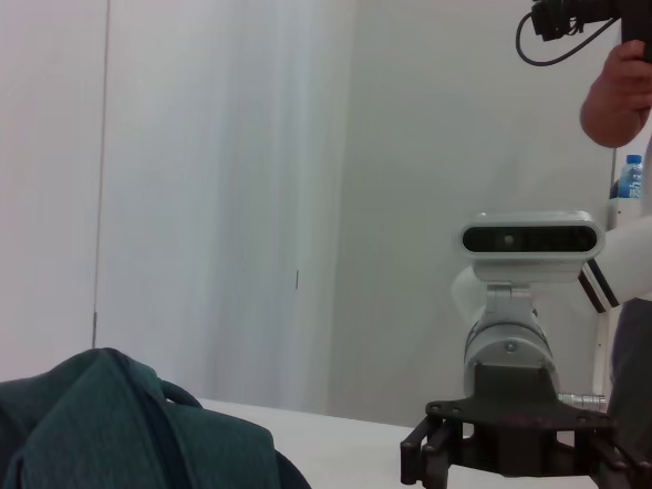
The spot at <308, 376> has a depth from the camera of 161 cm.
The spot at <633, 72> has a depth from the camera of 69 cm.
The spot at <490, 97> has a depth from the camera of 178 cm.
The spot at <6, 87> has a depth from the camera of 59 cm.
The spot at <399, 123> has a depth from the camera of 180 cm.
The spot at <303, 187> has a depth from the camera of 145 cm.
